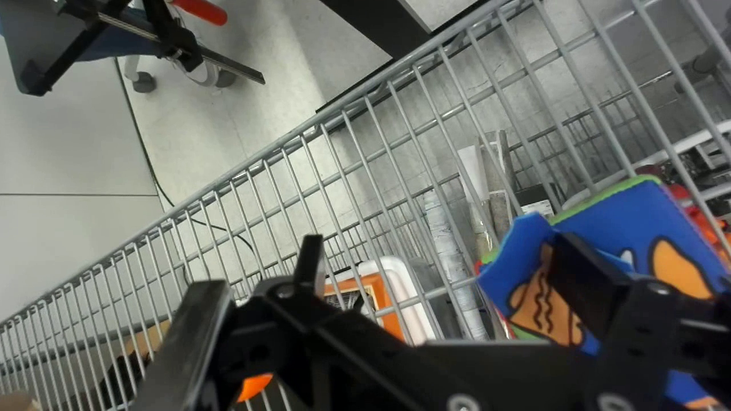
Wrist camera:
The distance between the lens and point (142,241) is 17.0 in.
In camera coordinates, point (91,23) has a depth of 14.7 in.
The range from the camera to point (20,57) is 16.9 in.
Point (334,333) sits 3.6 in from the camera.
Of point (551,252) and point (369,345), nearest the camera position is point (369,345).
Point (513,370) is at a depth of 3.5 in.
